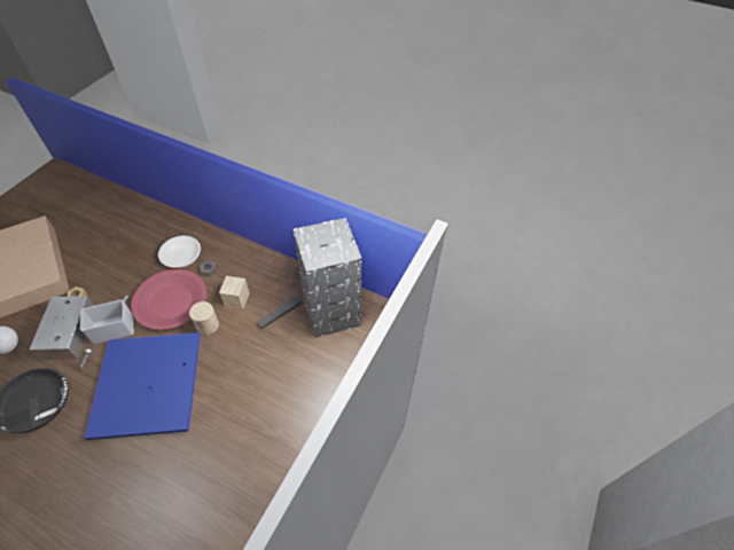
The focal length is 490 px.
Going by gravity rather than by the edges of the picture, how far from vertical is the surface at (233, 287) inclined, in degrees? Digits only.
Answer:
89
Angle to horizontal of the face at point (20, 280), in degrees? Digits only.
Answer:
0
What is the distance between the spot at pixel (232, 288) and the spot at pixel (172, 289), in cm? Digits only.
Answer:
16.1
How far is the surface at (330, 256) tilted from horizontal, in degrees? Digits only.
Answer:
0
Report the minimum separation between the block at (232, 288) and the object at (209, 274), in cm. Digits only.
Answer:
6.6
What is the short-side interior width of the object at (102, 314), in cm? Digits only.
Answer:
5.1
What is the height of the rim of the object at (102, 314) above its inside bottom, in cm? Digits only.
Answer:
5.3
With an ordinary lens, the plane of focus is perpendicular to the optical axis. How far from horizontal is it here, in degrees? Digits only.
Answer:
37
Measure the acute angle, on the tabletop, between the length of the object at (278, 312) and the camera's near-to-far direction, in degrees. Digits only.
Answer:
49
